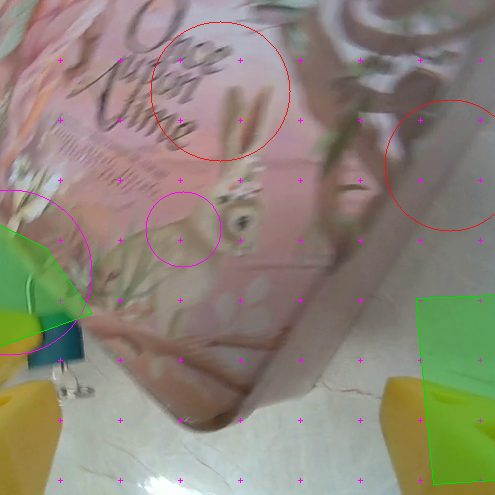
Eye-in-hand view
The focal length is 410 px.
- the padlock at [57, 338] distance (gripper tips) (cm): 12
